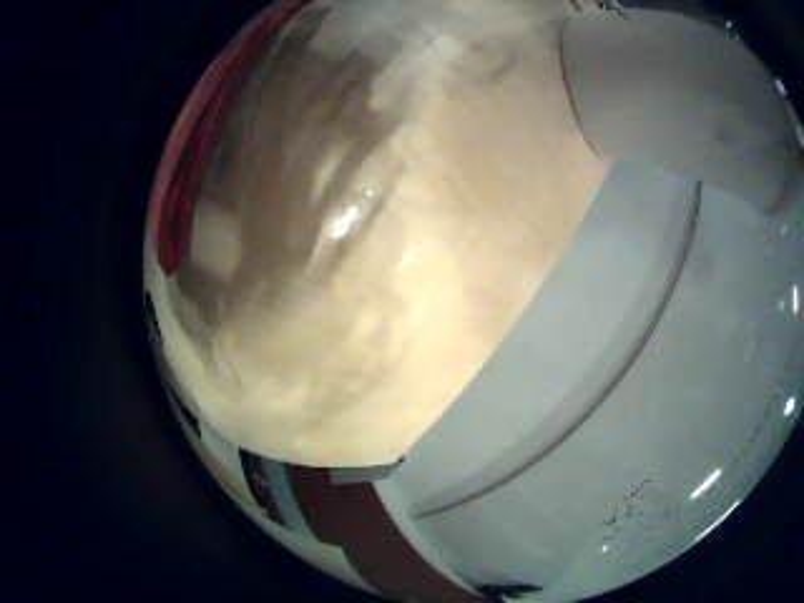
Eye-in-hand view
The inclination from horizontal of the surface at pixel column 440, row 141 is 0°.
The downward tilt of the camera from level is 53°.
